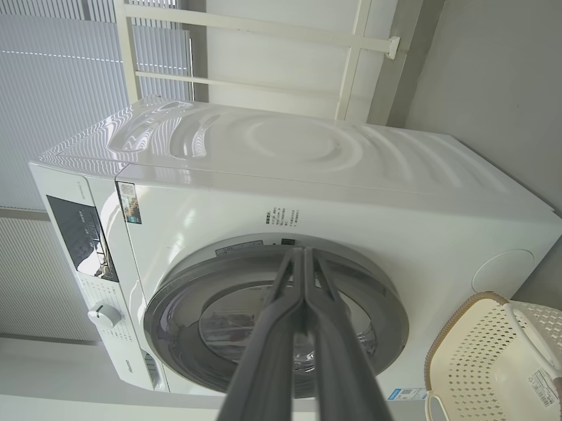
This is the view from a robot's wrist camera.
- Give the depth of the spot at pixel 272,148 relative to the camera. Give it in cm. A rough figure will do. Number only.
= 53
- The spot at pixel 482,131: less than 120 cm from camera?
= yes
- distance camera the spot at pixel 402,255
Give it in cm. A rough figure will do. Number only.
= 46
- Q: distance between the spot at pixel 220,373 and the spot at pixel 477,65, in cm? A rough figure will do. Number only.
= 97
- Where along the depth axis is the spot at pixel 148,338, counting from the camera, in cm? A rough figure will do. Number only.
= 52
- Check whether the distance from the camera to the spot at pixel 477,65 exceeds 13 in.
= yes
